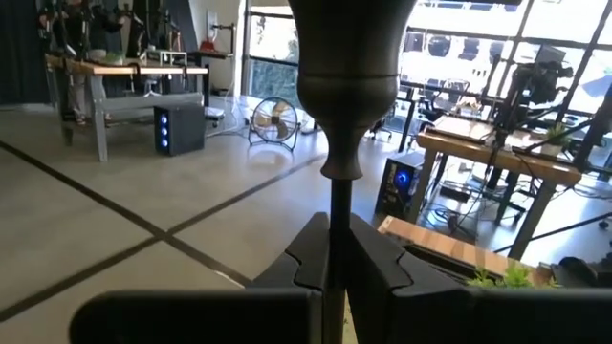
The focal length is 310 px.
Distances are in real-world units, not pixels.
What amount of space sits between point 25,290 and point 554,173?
101.76 inches

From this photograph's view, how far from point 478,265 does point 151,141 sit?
3725mm

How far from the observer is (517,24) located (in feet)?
11.42

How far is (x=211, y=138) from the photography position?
157.97 inches

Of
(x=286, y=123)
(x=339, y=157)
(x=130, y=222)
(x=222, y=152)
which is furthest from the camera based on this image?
(x=286, y=123)

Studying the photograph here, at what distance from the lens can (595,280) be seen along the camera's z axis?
51.0 cm

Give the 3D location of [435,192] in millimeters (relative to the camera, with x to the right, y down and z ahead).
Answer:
(1128, 155, 2735)

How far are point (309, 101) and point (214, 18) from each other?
15.459 ft

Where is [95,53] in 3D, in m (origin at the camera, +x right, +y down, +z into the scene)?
(-2.018, -1.148, 2.904)

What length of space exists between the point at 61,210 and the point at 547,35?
484.8 cm

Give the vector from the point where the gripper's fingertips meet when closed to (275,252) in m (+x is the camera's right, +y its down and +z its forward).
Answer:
(-0.220, 0.487, 1.909)

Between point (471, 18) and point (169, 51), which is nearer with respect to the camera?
point (169, 51)

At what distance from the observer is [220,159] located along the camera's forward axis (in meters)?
3.38

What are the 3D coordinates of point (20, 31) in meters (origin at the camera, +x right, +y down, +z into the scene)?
(-3.497, -1.752, 3.742)

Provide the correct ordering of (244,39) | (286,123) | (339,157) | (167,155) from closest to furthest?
(339,157), (167,155), (286,123), (244,39)

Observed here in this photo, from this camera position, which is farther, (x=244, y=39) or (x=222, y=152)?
(x=244, y=39)

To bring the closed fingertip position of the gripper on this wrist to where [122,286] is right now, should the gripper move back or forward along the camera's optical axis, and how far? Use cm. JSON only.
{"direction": "forward", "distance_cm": 146.6}

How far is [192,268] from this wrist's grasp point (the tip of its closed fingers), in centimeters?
186.4

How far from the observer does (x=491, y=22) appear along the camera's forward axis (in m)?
3.60

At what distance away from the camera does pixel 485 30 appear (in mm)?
3643

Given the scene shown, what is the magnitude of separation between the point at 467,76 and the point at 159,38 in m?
3.62

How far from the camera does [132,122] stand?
11.053 feet

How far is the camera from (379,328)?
6.5 centimetres

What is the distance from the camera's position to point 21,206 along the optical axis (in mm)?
2096

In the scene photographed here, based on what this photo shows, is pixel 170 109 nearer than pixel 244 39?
Yes

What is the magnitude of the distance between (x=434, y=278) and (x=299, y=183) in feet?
9.70

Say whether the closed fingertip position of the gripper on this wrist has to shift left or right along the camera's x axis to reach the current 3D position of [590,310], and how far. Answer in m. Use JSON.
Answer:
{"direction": "right", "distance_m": 0.022}
